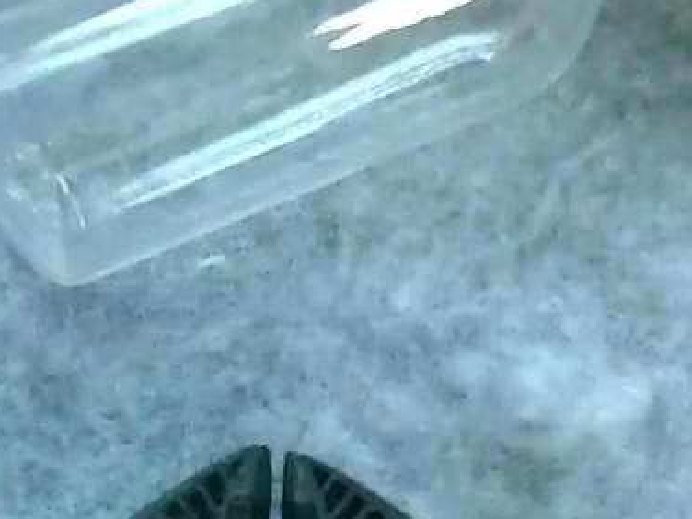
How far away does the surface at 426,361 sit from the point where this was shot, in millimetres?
137 millimetres

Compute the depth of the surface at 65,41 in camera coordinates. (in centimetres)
15.3 centimetres

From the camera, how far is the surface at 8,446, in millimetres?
137 millimetres

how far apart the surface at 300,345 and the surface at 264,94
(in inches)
1.8 inches

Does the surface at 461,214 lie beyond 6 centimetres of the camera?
yes

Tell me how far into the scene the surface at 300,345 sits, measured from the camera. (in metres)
0.139 metres

